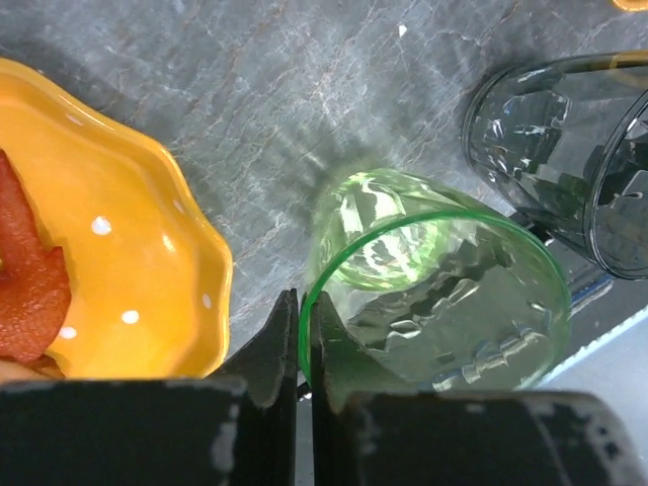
Q1. Which is closest to the camera between pixel 71,66 and pixel 457,75? Answer in a sentence.
A1. Of the two, pixel 71,66 and pixel 457,75, the one nearest the camera is pixel 71,66.

Q2. How much distance separates the camera from pixel 308,266? Answer in a sentence.
A2. From the lens, pixel 308,266 is about 228 millimetres away.

Q3. In this photo, does pixel 70,250 lie less than 81 millimetres from the point the shot was taken from? (Y/N)
A3. N

Q4. pixel 406,217 vs pixel 70,188, which is further away
Answer in a sentence.
A4. In terms of distance to the camera, between pixel 406,217 and pixel 70,188 the larger belongs to pixel 70,188.

Q5. For this image, determine the depth of pixel 631,171. Answer in a sentence.
A5. Pixel 631,171 sits 200 millimetres from the camera.

Q6. What is the Euclidean distance between pixel 631,171 and pixel 70,188? Answer in a sentence.
A6. Pixel 631,171 and pixel 70,188 sit about 240 millimetres from each other.

Q7. I want to know how far pixel 406,217 is from pixel 308,266. Answer in a sentence.
A7. Going straight from pixel 406,217 to pixel 308,266 covers 112 millimetres.

Q8. Any idea how far pixel 71,66 is from pixel 70,250? Answer in a sentence.
A8. The actual distance between pixel 71,66 and pixel 70,250 is close to 72 millimetres.

